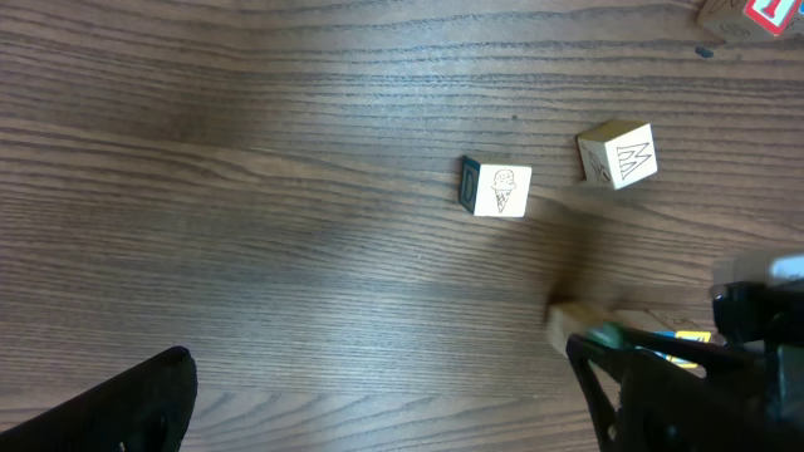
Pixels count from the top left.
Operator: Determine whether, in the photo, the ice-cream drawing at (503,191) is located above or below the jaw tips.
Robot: above
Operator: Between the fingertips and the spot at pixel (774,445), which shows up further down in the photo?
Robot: the spot at pixel (774,445)
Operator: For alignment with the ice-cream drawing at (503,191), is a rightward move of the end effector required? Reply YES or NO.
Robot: YES
